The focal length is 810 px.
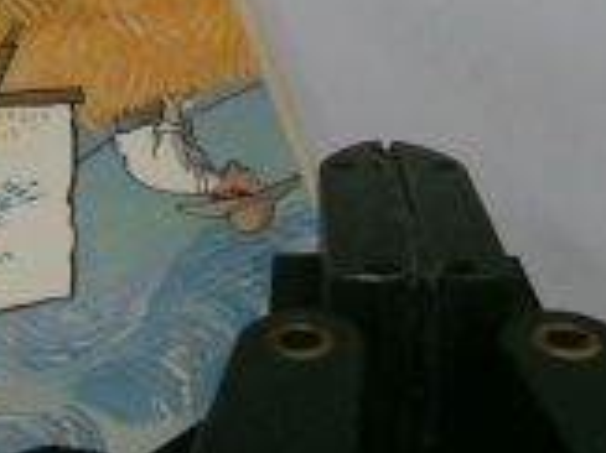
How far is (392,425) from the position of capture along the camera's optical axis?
7.7 centimetres

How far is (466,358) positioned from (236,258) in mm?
57

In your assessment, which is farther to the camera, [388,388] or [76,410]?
[76,410]

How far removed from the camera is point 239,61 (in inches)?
5.70

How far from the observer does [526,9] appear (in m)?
0.176

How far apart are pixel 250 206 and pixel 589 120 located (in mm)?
76

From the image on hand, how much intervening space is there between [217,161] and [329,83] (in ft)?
0.123

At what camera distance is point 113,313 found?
120mm

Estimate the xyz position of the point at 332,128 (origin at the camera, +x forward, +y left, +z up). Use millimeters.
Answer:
(156, -6, 19)

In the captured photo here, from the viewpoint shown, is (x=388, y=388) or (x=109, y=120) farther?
(x=109, y=120)

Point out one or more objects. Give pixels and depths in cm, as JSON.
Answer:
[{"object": "flat painted case", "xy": [35, 258], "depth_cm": 12.3}]

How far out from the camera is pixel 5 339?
0.117 meters

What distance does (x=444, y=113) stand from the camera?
16.0cm

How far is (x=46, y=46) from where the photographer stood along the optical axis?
0.142m

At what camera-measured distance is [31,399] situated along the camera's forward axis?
0.113m

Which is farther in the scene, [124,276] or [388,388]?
[124,276]

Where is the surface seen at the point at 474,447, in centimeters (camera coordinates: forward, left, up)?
(7.7, -1.6, -2.1)
